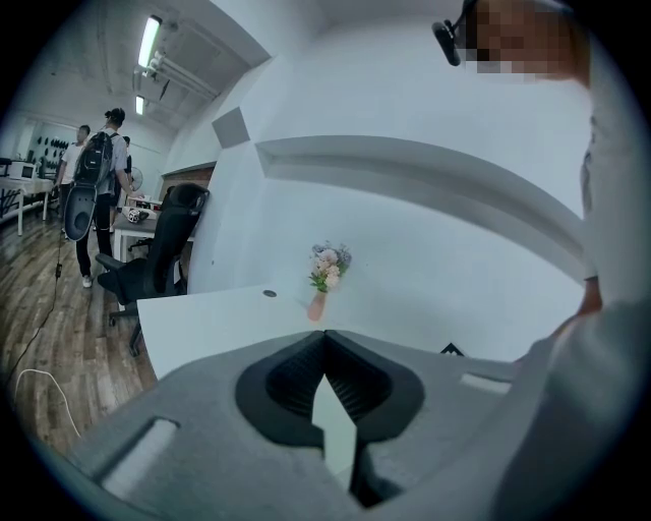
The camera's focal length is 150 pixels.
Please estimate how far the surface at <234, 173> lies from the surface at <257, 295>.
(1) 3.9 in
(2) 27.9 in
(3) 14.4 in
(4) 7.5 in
2
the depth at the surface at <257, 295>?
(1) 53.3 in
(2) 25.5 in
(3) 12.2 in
2
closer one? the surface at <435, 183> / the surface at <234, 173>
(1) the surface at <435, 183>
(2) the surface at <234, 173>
1
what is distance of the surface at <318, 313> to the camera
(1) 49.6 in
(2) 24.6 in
2
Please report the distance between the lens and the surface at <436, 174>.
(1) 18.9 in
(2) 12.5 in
1
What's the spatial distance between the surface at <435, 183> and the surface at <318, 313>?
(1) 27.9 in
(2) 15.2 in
1
